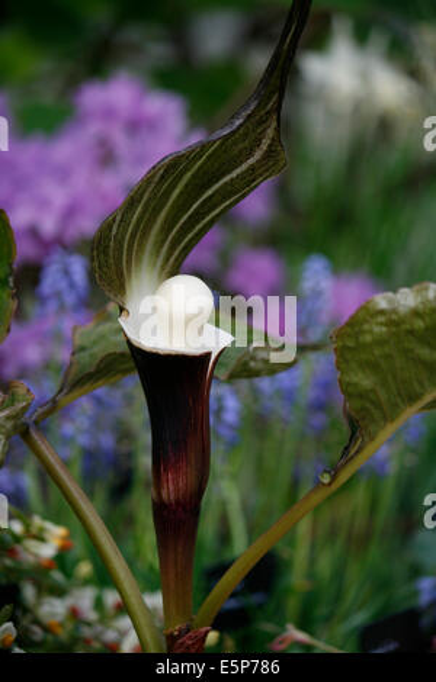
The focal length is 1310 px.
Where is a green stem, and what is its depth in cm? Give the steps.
Position in the image: (99, 540)
Edge pixels: (32, 424), (163, 650)
Span in the image = sqrt((163 - 32)^2 + (650 - 424)^2) = 261 px
Physical span: about 10.1 cm
Depth = focal length * physical span / span in the image = 1310 * 10.1 / 261 = 50.7 cm
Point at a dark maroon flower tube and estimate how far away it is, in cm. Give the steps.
Position in the image: (178, 465)
Edge pixels: (175, 354), (180, 630)
Span in the image = sqrt((180 - 175)^2 + (630 - 354)^2) = 276 px
Physical span: about 10.4 cm
Depth = focal length * physical span / span in the image = 1310 * 10.4 / 276 = 49.4 cm
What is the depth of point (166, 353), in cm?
47.7
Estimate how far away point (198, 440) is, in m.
0.496
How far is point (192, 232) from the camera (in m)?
0.507
